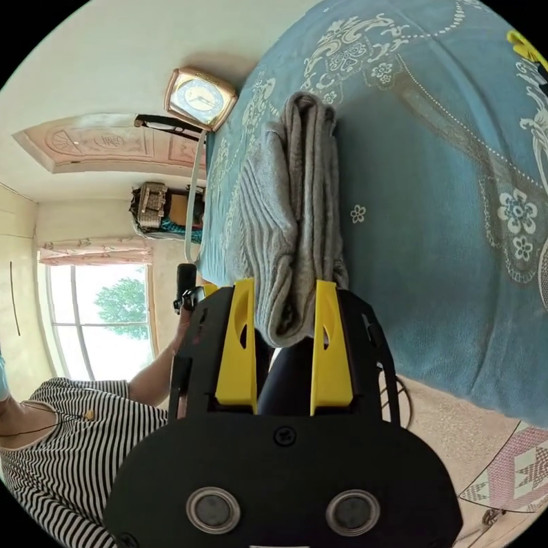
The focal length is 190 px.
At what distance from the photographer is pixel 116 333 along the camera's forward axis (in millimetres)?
2380

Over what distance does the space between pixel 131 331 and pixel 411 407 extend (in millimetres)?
3463

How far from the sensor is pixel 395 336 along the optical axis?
0.468 ft

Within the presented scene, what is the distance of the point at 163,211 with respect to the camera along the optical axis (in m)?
1.82

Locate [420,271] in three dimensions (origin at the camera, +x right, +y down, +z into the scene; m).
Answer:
(0.119, -0.003, 0.129)

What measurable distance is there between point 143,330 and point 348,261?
3357 mm

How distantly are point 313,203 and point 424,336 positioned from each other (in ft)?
0.52

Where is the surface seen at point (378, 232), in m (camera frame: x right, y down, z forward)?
(0.100, -0.041, 0.167)

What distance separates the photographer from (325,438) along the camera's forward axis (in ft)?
0.13

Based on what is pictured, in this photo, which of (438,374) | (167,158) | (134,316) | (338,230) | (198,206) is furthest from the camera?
(134,316)

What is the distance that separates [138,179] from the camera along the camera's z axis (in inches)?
63.73

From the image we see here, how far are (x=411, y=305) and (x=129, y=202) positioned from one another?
10.028ft

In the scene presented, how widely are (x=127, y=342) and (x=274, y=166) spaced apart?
3.51m

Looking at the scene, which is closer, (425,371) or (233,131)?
(425,371)

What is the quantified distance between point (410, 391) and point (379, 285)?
0.63 metres

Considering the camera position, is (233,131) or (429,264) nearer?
(429,264)

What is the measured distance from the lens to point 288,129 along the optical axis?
18.5 centimetres

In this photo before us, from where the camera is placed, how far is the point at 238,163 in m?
0.55

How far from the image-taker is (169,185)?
1.85 metres

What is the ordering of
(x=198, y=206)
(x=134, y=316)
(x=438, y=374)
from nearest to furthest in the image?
(x=438, y=374), (x=198, y=206), (x=134, y=316)

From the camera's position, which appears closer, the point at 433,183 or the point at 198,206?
the point at 433,183

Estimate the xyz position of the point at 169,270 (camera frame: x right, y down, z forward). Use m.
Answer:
(-1.534, -0.067, 2.592)

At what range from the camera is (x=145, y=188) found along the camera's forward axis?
168.2cm
